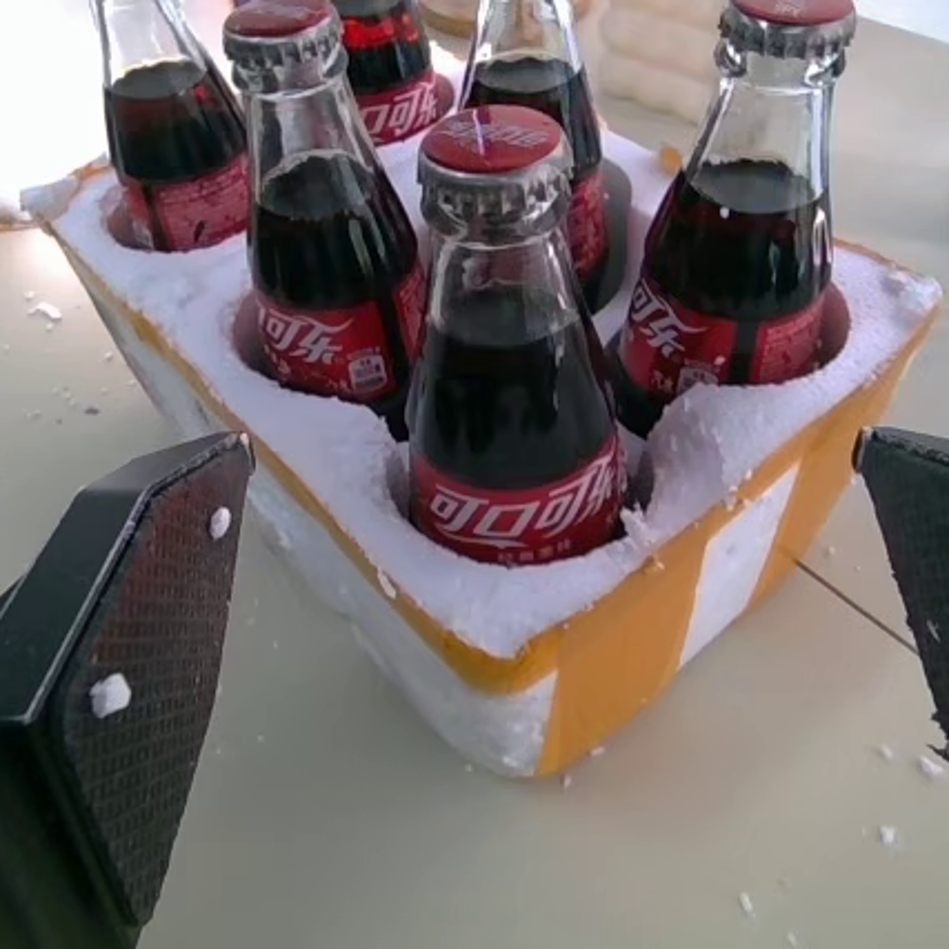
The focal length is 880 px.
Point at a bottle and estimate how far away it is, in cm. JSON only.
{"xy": [516, 454], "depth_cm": 17.8}
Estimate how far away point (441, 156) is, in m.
0.159
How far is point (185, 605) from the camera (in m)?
0.081
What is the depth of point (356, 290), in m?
0.225
